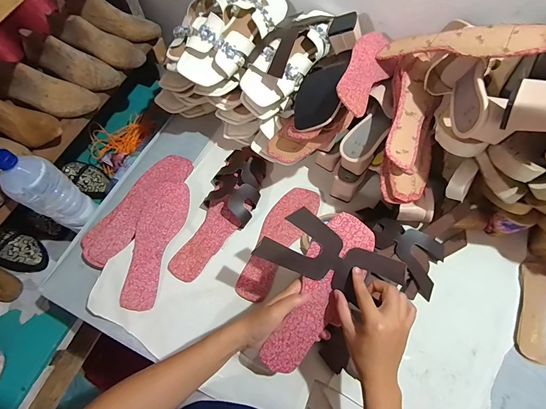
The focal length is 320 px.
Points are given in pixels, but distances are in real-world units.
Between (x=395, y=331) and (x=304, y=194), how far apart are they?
330mm

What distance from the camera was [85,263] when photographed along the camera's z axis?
59.9 centimetres

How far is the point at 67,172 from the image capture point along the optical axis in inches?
31.05

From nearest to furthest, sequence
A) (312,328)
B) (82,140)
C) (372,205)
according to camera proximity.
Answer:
(312,328), (372,205), (82,140)

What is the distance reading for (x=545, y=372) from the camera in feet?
1.677

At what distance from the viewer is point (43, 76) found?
2.138ft

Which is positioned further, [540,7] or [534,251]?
[534,251]

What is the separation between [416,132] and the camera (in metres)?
0.512

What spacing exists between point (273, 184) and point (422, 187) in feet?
0.939

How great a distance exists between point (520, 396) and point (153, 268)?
637 millimetres

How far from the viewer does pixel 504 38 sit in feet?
1.391

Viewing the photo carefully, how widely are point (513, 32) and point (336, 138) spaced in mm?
293

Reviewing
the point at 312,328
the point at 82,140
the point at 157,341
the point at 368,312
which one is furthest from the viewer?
the point at 82,140

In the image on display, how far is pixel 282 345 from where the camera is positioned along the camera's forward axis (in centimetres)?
45.4

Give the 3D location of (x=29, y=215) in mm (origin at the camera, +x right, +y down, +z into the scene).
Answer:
(-576, 25, 756)

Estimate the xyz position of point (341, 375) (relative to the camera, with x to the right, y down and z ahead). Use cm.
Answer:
(11.0, 27.3, 51.1)

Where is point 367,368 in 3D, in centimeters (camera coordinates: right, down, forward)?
(11.2, 19.4, 38.0)

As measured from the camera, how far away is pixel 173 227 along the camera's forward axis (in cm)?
61.2

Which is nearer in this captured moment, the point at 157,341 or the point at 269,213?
the point at 157,341

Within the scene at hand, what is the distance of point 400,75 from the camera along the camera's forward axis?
0.542 m

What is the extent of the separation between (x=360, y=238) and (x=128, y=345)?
438 millimetres

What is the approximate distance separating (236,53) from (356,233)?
370 mm

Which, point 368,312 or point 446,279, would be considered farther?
point 446,279
